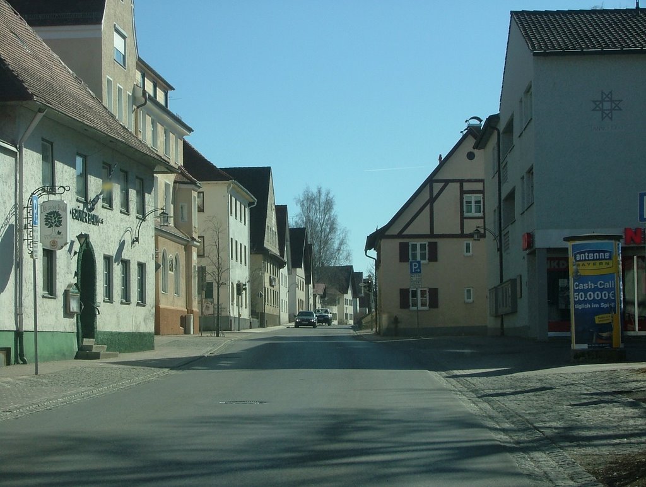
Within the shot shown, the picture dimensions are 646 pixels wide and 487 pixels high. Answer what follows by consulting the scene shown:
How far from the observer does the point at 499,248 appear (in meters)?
39.3

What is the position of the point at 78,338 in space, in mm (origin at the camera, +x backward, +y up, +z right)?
(-25781, -2643, -6827)

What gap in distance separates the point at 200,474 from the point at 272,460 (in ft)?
2.88

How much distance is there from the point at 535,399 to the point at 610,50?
17.8m

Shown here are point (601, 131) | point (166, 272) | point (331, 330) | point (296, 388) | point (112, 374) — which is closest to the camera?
point (296, 388)

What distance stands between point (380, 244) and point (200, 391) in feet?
128

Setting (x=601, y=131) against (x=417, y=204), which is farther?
(x=417, y=204)

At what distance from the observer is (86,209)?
2617 centimetres

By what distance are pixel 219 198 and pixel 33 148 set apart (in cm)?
3888

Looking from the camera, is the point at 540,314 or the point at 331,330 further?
the point at 331,330

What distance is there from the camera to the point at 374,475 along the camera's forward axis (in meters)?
7.70

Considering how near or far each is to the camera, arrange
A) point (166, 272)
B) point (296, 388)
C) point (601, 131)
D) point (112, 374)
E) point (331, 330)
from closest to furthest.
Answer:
point (296, 388) → point (112, 374) → point (601, 131) → point (166, 272) → point (331, 330)

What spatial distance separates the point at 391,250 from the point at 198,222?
49.8ft

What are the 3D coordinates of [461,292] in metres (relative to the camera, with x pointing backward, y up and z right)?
(-52.81, -2.78, 7.92)

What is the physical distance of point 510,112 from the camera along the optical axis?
35.6 meters

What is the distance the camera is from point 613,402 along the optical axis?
41.4 feet

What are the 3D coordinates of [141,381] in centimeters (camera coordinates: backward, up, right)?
(-1784, -267, -351)

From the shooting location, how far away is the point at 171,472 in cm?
780

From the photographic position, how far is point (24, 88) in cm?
2142

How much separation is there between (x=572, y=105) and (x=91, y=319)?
632 inches

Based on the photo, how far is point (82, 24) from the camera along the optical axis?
34125 mm

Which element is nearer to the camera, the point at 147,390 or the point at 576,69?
the point at 147,390

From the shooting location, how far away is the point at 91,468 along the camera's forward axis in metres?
7.94
